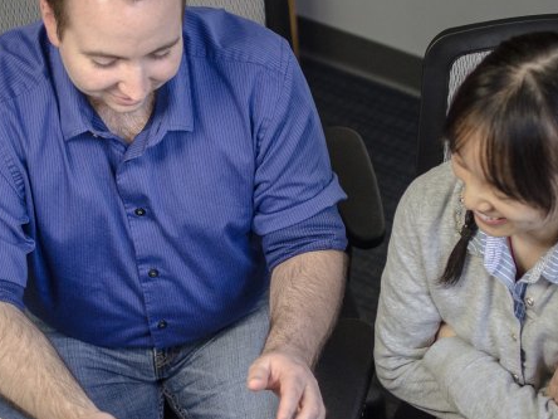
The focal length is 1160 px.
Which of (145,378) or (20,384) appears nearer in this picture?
(20,384)

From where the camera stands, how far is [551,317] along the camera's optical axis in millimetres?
1524

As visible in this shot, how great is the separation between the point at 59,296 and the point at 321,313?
422 millimetres

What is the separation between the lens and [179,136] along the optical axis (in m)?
1.73

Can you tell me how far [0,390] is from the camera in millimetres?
1532

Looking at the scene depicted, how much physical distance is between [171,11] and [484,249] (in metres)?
0.52

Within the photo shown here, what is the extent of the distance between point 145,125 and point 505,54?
588 millimetres

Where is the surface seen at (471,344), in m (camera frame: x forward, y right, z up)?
(1.60, 0.26, -0.18)

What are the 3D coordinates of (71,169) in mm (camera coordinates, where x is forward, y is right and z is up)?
(1706, -307, 59)

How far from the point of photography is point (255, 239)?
1.87 meters

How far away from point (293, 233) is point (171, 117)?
26cm

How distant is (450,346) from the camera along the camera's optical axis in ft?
5.22

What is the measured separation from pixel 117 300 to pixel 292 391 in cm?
44

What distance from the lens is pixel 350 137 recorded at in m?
1.95

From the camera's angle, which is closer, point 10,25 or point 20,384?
point 20,384

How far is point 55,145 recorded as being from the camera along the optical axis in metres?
1.69

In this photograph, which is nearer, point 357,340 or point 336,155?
point 357,340

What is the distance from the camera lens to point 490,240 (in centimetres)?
151

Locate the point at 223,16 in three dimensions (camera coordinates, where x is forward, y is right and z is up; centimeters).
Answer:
(180, -9, 30)

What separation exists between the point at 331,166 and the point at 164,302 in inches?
13.7

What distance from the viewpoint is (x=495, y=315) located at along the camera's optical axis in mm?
1567
